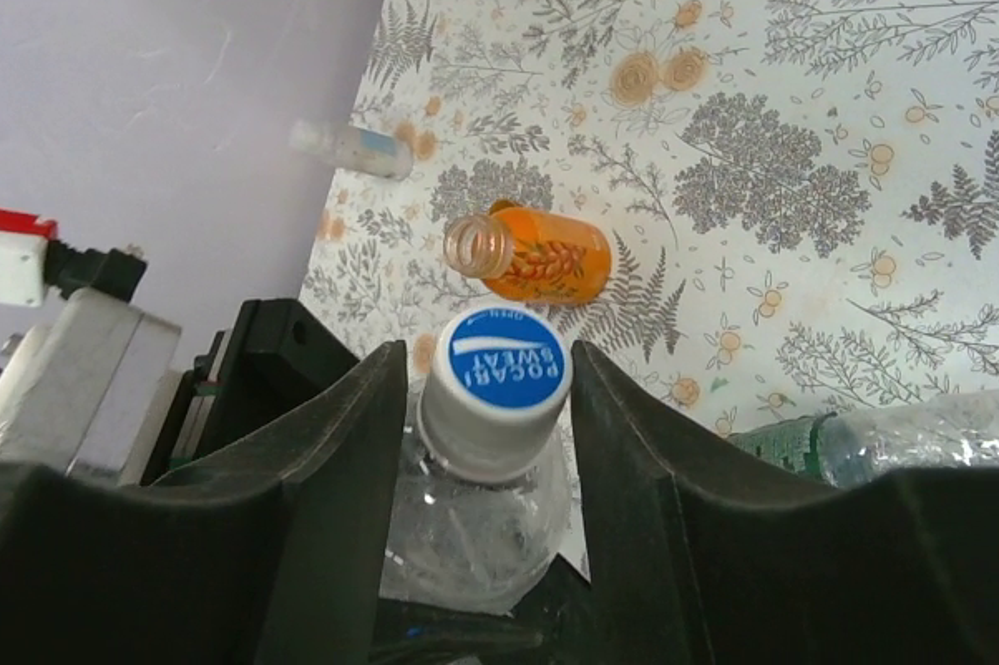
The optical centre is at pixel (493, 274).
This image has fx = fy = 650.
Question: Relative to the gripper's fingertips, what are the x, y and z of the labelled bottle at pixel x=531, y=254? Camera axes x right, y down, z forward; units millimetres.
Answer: (26, -32, 262)

